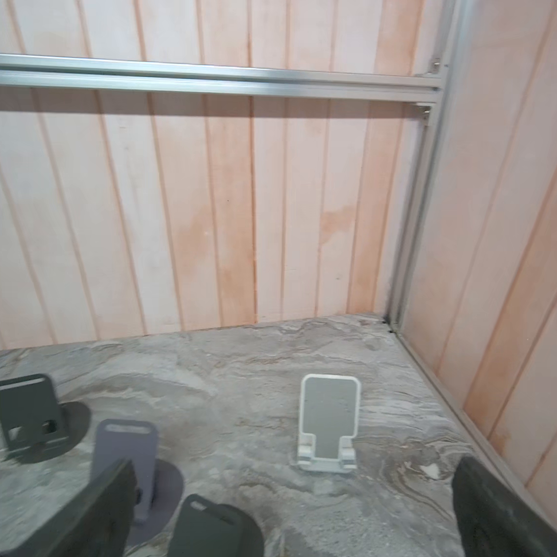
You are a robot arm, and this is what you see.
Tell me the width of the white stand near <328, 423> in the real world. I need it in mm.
Probably around 68 mm.
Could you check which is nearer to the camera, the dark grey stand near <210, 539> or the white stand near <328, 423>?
The dark grey stand is nearer the lens.
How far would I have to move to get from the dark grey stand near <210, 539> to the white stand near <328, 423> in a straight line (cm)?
It's about 15.8 cm.
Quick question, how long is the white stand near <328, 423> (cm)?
I'd say 10.8 cm.
